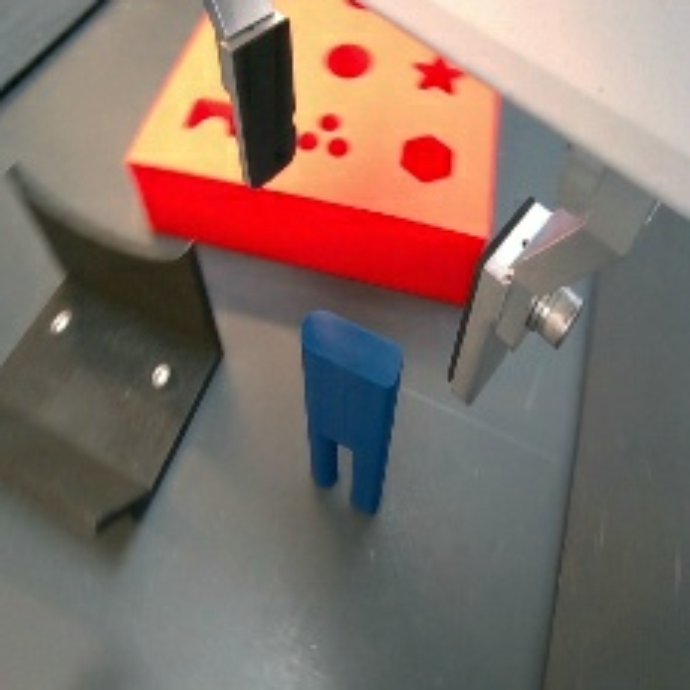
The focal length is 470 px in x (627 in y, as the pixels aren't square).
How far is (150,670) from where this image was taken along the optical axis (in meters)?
0.216

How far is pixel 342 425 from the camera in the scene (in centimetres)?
19.7

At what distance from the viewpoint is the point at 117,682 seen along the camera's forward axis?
0.214 m

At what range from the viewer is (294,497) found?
252mm

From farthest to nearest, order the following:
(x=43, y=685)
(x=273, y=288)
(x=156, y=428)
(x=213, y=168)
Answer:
(x=273, y=288) > (x=213, y=168) > (x=156, y=428) > (x=43, y=685)

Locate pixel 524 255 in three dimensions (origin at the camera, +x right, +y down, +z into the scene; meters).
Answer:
(0.039, -0.015, 0.103)

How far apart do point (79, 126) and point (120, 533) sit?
0.276 m

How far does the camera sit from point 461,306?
30.7cm

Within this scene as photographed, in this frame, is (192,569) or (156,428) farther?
(156,428)

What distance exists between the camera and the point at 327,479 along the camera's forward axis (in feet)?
0.814

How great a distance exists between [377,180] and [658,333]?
0.170 metres

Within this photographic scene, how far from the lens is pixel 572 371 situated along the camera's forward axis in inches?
11.31

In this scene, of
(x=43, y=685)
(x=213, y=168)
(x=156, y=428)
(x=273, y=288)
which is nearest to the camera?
(x=43, y=685)

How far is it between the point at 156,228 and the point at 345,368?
0.726ft

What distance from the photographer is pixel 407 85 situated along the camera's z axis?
0.327m

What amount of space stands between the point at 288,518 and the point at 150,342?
12.0 cm

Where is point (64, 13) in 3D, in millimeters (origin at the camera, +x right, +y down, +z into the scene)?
(-270, -240, 440)

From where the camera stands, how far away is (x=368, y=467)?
212 mm

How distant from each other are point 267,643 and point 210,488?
2.70 inches

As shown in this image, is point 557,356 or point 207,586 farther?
point 557,356

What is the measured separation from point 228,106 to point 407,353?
6.96 inches

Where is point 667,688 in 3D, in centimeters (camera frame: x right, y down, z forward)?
(12.2, 9.7, 17.7)
